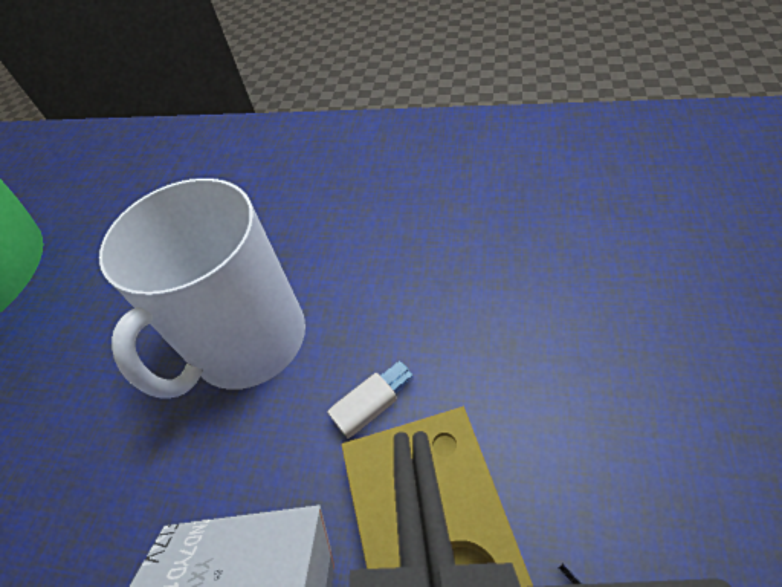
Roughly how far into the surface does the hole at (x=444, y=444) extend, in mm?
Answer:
Around 5 millimeters
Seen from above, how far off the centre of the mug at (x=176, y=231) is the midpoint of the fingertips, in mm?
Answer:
Around 165 millimeters
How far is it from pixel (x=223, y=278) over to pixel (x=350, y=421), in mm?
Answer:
Around 100 millimeters
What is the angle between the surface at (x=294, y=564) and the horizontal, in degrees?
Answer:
Around 35 degrees
